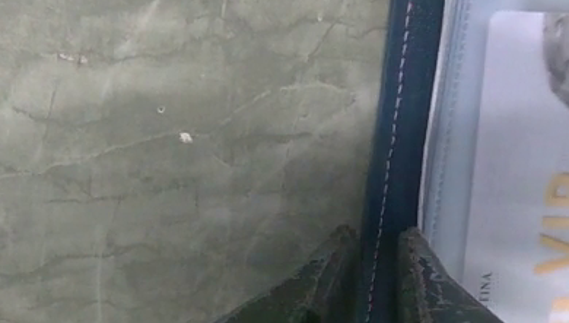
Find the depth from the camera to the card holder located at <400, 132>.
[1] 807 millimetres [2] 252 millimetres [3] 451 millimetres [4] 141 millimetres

[4] 141 millimetres

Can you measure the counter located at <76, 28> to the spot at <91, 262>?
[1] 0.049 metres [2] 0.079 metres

[1] 0.049 metres

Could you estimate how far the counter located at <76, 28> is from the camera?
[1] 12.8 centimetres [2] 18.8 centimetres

[1] 12.8 centimetres

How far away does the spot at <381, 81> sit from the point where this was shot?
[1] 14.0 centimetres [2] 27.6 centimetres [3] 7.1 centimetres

[1] 14.0 centimetres

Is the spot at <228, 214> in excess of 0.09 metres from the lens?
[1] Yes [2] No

[1] Yes

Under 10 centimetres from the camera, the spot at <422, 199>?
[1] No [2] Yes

[1] No

